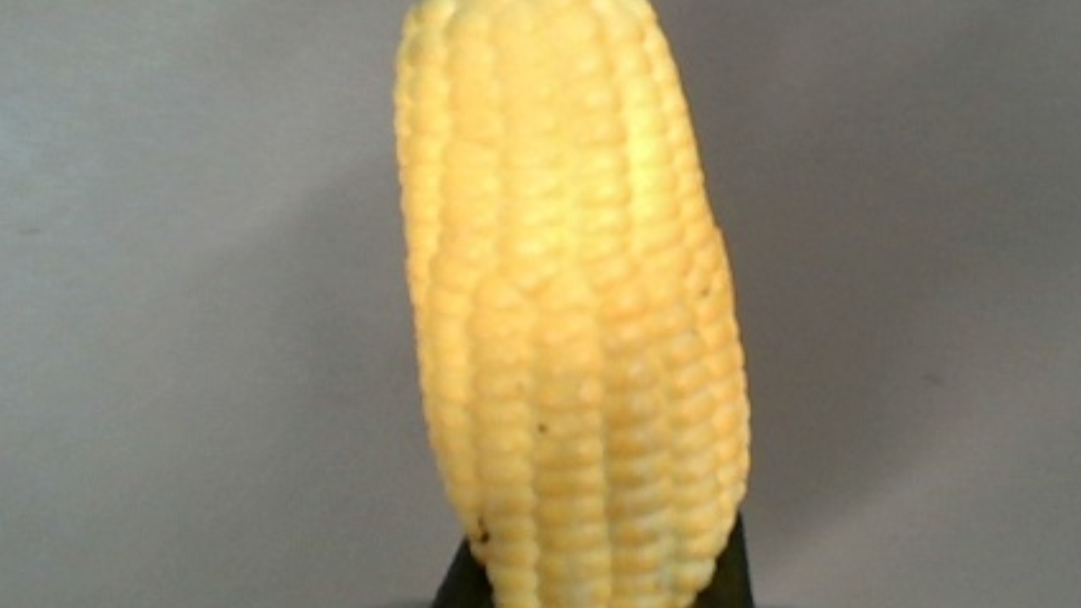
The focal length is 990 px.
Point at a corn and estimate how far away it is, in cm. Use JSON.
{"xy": [565, 263], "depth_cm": 12.7}
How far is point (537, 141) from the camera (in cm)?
12.7
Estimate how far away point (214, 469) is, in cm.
23.7
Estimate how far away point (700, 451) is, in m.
0.131
